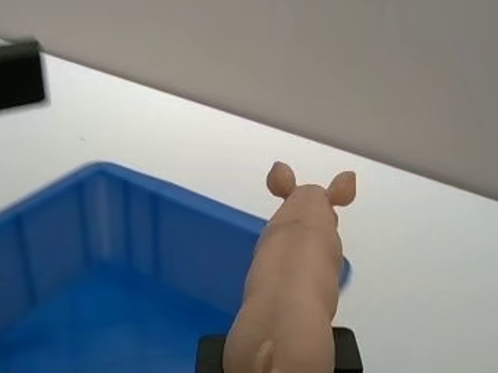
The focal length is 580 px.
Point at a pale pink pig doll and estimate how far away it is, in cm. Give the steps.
Position in the image: (280, 343)
Endpoints: (241, 305), (332, 317)
Size in pixels = √((332 − 241)² + (317 − 305)²) = 92 px
Physical size ≈ 2.6 cm
Depth = focal length × physical size / size in pixels = 580 × 2.6 / 92 = 16.4 cm
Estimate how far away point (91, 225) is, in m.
0.372
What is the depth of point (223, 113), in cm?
61.2
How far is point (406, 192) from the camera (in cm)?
50.8
